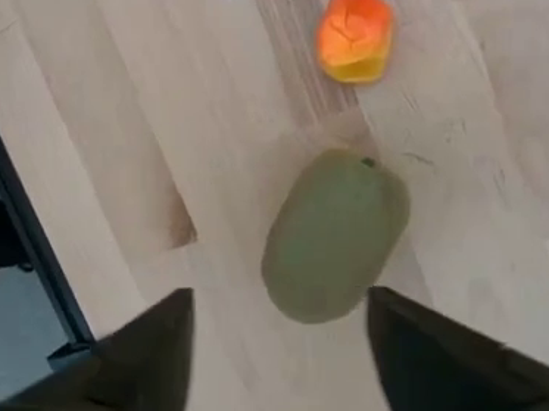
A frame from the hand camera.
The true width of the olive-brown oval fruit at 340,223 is 4 centimetres.
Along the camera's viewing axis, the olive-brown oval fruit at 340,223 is 16 centimetres out.
